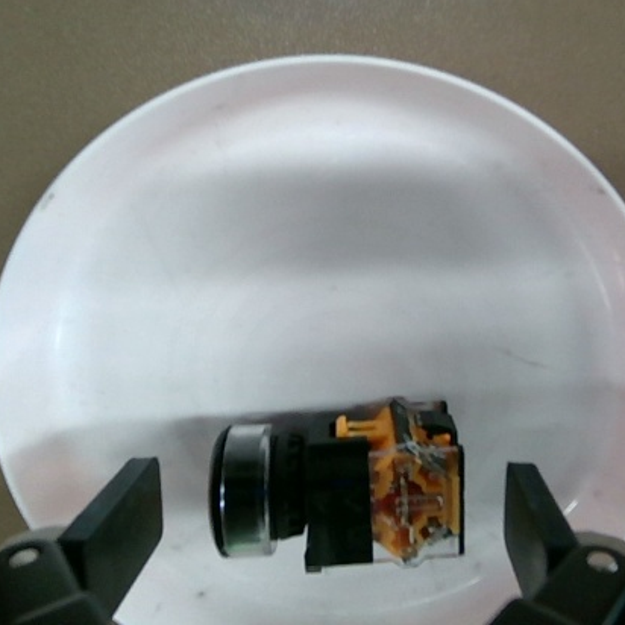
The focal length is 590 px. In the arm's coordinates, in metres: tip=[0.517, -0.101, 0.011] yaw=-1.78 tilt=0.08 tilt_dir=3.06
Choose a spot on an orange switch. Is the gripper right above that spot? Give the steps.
Orange switch: at (343, 492)
Going straight down, the gripper lands at: (338, 477)
Gap right in the picture ~ 0.001 m
Gap up in the picture ~ 0.003 m
Picture right, in the arm's axes = (cos(yaw), sin(yaw)) = (cos(-1.78), sin(-1.78)) = (-0.208, -0.978)
Picture up, in the arm's axes = (-sin(yaw), cos(yaw)) = (0.978, -0.208)
Move = gap right * picture right + gap up * picture up = 0.001 * (-0.208, -0.978) + 0.003 * (0.978, -0.208) = (0.003, -0.002) m
Goal = tip + move = (0.517, -0.101) + (0.003, -0.002) = (0.520, -0.103) m
Length of the move = sqrt(0.003**2 + (-0.002)**2) = 0.004 m
Lined up (within 0.02 m)? 0.004 < 0.02, so yes
